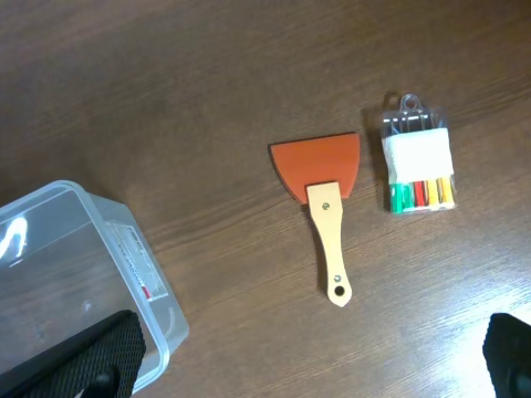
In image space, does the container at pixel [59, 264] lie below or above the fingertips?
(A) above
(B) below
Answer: (A)
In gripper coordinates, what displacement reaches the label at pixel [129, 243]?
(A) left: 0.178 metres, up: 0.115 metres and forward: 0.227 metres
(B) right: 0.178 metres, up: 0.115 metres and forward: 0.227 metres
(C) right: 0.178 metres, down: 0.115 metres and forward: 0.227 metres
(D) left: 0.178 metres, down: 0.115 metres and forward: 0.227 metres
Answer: (D)
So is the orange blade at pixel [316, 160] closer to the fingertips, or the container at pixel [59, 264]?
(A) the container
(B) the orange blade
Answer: (B)
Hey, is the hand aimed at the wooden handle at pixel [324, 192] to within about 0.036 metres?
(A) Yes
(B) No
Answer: (B)
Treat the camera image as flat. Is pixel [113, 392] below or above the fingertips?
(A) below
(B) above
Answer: (A)
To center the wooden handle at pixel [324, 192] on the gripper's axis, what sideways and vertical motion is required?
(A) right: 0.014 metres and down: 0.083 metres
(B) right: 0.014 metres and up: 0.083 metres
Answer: (A)
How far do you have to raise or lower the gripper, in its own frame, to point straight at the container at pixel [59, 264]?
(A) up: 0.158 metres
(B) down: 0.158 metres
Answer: (B)
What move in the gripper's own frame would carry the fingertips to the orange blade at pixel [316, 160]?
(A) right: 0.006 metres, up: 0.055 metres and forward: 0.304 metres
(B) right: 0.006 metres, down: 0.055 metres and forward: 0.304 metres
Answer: (B)
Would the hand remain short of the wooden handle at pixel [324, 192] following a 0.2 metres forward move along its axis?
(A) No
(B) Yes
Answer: (B)
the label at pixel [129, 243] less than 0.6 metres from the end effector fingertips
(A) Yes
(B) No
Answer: (A)
